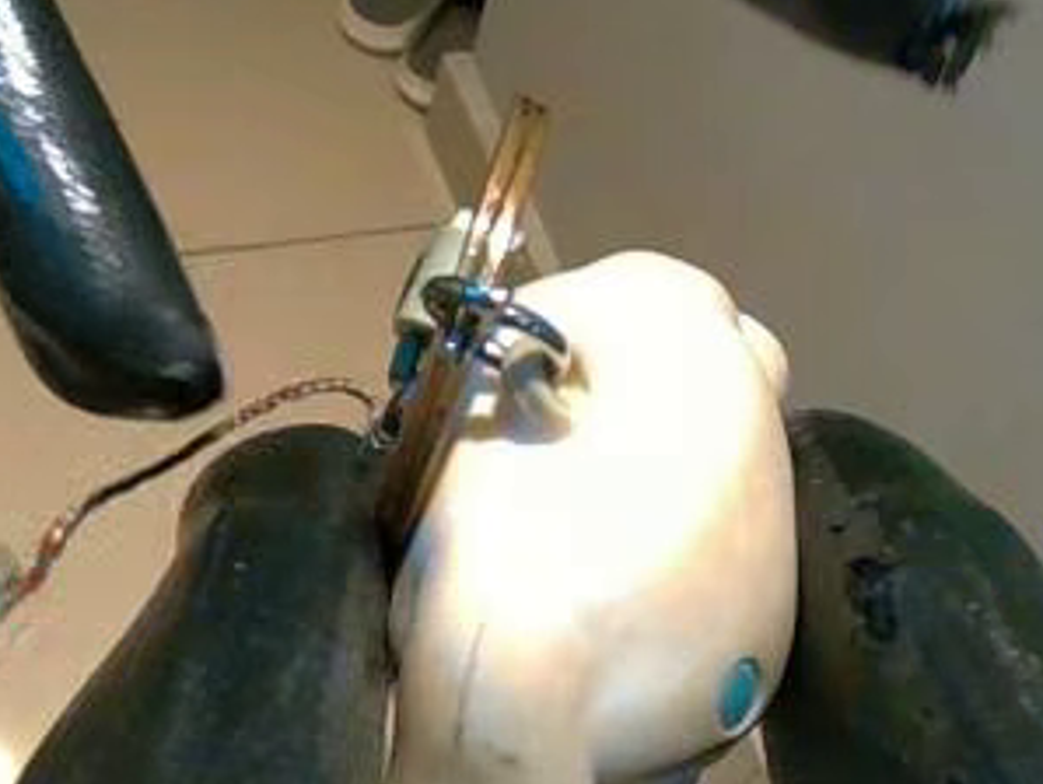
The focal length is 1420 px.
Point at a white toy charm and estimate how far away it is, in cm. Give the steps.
Pixel: (593, 586)
Opposite edges: (402, 565), (758, 712)
Apparent size = √((758 − 402)² + (712 − 565)²) = 385 px
Real size ≈ 2.2 cm
Depth = focal length × real size ÷ apparent size = 1420 × 2.2 ÷ 385 = 8.1 cm
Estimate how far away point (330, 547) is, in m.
0.077
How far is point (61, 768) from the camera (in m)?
0.064
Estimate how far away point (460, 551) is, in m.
0.078
